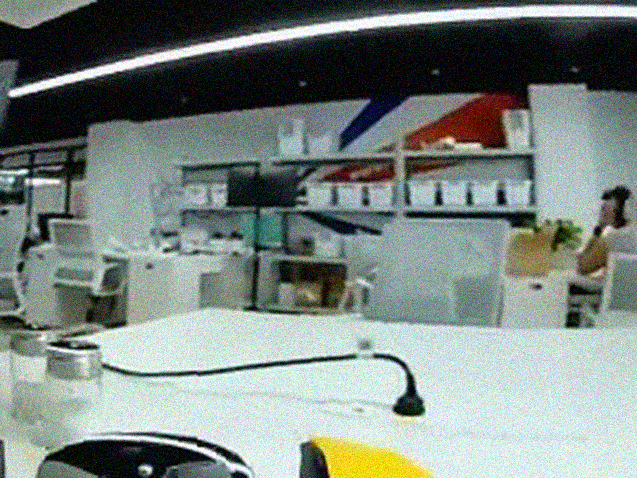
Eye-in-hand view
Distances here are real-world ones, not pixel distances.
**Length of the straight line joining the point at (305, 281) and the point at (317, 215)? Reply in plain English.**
The 3D distance between the point at (305, 281) and the point at (317, 215) comes to 0.74 m.

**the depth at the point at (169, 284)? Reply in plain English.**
The point at (169, 284) is at a depth of 3.49 m.

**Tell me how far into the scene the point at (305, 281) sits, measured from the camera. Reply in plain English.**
The distance from the camera to the point at (305, 281) is 5.46 m.

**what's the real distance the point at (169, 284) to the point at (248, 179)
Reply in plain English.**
The 3D distance between the point at (169, 284) and the point at (248, 179) comes to 1.21 m.

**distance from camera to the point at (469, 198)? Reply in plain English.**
From the lens, the point at (469, 198) is about 4.91 m away.

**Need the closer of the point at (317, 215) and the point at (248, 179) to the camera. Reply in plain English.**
Looking at the point at (317, 215) and the point at (248, 179), what sits nearer the lens is the point at (248, 179).

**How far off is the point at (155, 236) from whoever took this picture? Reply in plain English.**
The point at (155, 236) lies at roughly 5.21 m from the camera.

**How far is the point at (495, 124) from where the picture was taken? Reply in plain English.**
The range from the camera to the point at (495, 124) is 4.99 m.

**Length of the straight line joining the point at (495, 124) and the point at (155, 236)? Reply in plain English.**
A straight line from the point at (495, 124) to the point at (155, 236) would be 3.85 m long.

